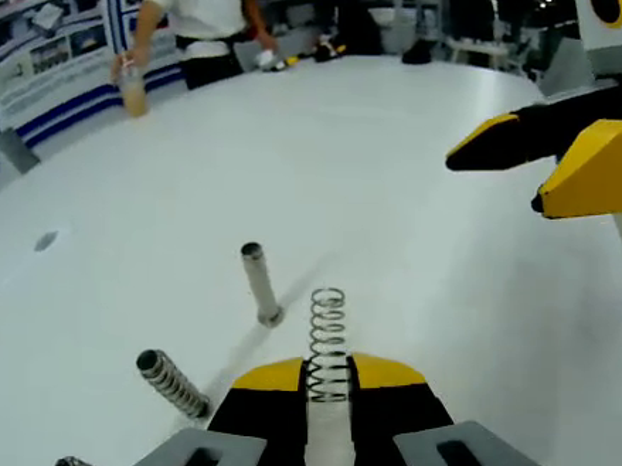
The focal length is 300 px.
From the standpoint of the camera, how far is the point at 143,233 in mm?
274

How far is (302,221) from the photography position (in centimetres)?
26.7

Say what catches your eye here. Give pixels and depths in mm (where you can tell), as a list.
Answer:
- sprung pin [173, 384]: 111 mm
- bare pin [257, 282]: 162 mm
- white table [466, 337]: 159 mm
- spring [326, 332]

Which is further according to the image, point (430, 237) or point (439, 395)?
point (430, 237)

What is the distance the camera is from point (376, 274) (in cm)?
21.0

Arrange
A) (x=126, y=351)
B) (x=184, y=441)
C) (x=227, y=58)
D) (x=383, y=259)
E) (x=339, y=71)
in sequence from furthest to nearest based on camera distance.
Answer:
(x=227, y=58) → (x=339, y=71) → (x=383, y=259) → (x=126, y=351) → (x=184, y=441)

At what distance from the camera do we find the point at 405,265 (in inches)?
8.40

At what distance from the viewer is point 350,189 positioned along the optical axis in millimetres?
303

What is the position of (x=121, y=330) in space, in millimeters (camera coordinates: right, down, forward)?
(-139, 73, 180)

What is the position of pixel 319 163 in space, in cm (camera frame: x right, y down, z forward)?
(1.0, -8.3, 35.5)

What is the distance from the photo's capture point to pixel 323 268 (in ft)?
0.721

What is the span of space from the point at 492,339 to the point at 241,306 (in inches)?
6.52

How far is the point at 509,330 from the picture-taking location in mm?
155

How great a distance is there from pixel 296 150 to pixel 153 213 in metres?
0.202

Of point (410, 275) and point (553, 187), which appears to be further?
point (410, 275)

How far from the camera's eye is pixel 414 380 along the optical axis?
0.081m

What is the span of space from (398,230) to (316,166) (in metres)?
0.146

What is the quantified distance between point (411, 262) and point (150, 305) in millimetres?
199
